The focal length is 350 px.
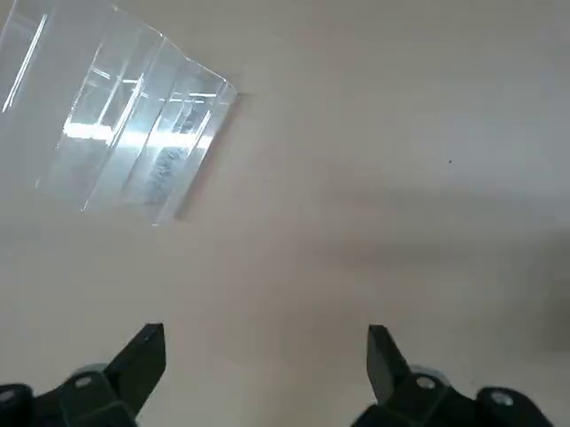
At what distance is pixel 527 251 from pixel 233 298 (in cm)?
50.1

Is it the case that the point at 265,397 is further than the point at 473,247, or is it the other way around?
the point at 265,397

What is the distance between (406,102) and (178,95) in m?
0.360

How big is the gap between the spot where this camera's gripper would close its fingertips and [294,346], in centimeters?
47.8

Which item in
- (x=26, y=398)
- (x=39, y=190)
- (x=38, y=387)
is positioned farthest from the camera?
(x=38, y=387)

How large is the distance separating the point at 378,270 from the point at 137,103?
1.559 feet

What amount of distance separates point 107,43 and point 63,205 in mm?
274

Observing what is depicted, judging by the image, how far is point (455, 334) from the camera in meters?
0.593

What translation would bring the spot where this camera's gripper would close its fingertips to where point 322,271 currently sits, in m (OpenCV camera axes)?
(0.069, 0.039, 0.427)

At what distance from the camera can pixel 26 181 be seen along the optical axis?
57.1 centimetres

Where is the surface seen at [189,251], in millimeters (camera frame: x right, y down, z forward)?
(-164, 55, 583)

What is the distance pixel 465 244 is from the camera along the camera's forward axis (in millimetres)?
573

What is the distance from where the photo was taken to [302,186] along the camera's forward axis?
1.854 ft

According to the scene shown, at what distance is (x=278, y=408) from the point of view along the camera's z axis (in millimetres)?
617

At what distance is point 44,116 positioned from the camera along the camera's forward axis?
55.0 cm

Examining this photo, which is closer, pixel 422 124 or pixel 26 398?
pixel 26 398

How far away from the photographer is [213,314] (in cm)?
59.6

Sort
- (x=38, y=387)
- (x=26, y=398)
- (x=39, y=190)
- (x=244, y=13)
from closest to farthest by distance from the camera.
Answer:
(x=26, y=398)
(x=244, y=13)
(x=39, y=190)
(x=38, y=387)

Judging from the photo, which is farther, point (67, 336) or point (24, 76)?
point (67, 336)

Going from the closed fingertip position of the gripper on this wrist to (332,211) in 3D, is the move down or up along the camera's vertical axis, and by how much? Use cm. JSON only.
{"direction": "up", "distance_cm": 6.2}

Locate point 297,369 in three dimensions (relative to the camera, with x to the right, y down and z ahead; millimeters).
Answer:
(20, 267, 607)

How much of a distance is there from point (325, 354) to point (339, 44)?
515mm

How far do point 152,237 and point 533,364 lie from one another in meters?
0.695

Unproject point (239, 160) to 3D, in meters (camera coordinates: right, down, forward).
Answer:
(-0.077, -0.094, 0.561)

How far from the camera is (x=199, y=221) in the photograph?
1.889ft

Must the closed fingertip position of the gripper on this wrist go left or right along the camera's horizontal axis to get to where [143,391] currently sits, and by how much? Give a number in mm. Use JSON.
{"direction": "left", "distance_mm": 45}

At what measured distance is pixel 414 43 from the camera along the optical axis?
532 millimetres
